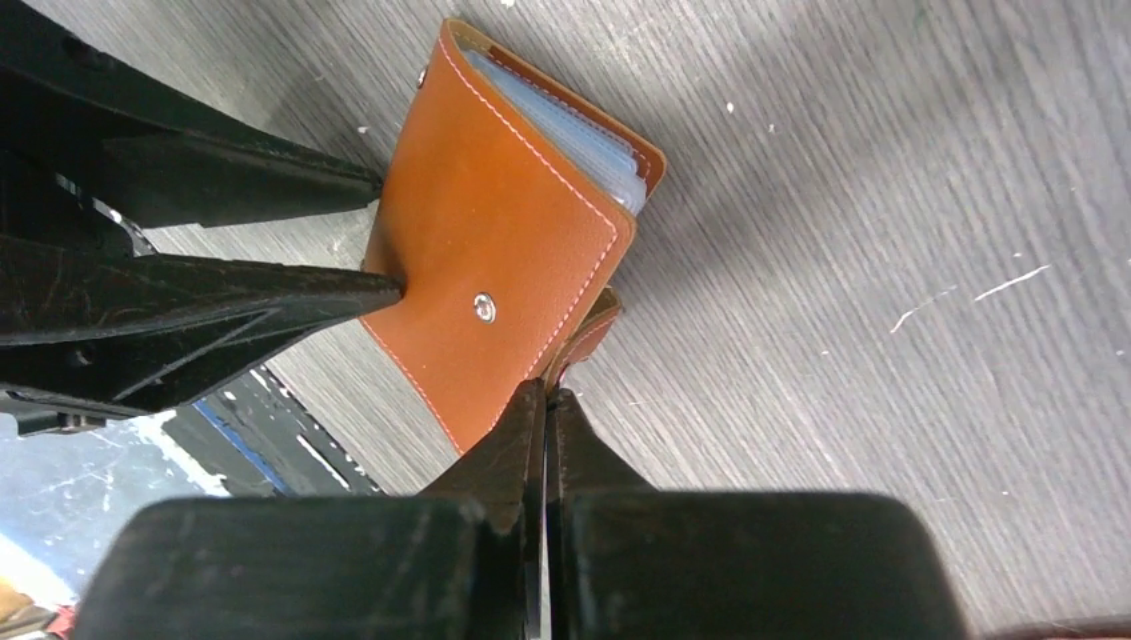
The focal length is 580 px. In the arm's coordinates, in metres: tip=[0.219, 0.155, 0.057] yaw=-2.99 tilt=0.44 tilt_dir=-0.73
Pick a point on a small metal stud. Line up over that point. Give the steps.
Small metal stud: at (484, 306)
Where the gripper would land: (562, 365)
Offset right in the picture ≈ -0.022 m
Offset up in the picture ≈ 0.016 m
Picture right, in the arm's axes = (cos(yaw), sin(yaw)) = (cos(-2.99), sin(-2.99)) = (-0.989, -0.151)
Picture up, in the arm's axes = (-sin(yaw), cos(yaw)) = (0.151, -0.989)
Move = offset right × picture right + offset up × picture up = -0.022 × (-0.989, -0.151) + 0.016 × (0.151, -0.989) = (0.024, -0.013) m
Goal = tip + move = (0.219, 0.155) + (0.024, -0.013) = (0.243, 0.142) m
Length of the move = √(0.024² + (-0.013)²) = 0.027 m
Lined up before moving (within 0.02 m)? 0.027 ≥ 0.02, so no
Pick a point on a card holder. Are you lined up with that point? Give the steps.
Card holder: at (504, 226)
Where the gripper would land: (562, 365)
Offset right in the picture ≈ -0.015 m
Offset up in the picture ≈ 0.041 m
Picture right, in the arm's axes = (cos(yaw), sin(yaw)) = (cos(-2.99), sin(-2.99)) = (-0.989, -0.151)
Picture up, in the arm's axes = (-sin(yaw), cos(yaw)) = (0.151, -0.989)
Move = offset right × picture right + offset up × picture up = -0.015 × (-0.989, -0.151) + 0.041 × (0.151, -0.989) = (0.021, -0.038) m
Goal = tip + move = (0.219, 0.155) + (0.021, -0.038) = (0.240, 0.117) m
Length of the move = √(0.021² + (-0.038)²) = 0.043 m
Lined up (within 0.02 m)? 0.043 ≥ 0.02, so no
